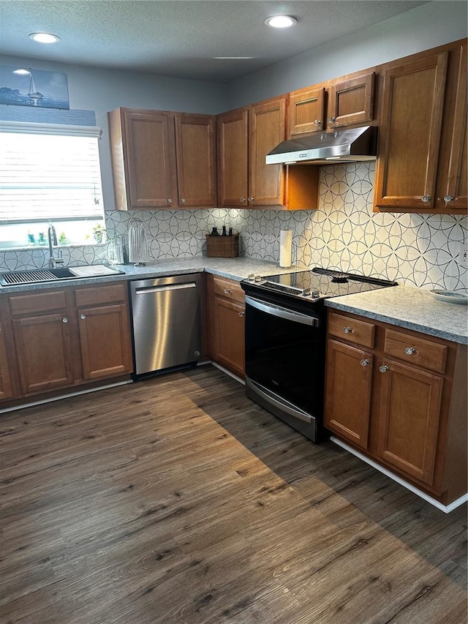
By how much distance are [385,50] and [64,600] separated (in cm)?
333

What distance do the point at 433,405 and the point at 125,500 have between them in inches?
63.4

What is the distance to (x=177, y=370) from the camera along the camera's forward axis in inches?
156

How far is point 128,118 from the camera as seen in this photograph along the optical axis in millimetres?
3572

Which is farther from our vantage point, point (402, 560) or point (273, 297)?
point (273, 297)

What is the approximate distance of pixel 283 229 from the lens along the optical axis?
12.6 feet

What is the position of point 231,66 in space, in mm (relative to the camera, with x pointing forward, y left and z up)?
(3699, 21, 2049)

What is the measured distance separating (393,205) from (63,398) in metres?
2.76

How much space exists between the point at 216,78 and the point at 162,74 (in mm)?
510

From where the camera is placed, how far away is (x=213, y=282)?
3.78 m

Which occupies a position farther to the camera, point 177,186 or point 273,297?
point 177,186

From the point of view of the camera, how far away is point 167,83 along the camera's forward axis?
4.01 m

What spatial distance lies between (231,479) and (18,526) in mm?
1076

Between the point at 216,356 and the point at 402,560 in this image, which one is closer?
the point at 402,560

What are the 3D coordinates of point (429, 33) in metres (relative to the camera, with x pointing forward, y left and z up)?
(2.49, -1.10, 1.57)

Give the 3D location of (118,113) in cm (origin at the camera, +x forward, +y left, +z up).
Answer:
(358, 94, 161)

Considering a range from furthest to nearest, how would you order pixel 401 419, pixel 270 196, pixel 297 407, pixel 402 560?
pixel 270 196, pixel 297 407, pixel 401 419, pixel 402 560

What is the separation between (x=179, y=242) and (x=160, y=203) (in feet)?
1.85

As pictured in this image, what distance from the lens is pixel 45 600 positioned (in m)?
1.73

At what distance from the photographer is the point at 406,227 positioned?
278 centimetres

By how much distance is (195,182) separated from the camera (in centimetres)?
396

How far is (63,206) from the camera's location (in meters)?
3.75

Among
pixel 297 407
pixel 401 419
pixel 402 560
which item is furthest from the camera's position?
pixel 297 407
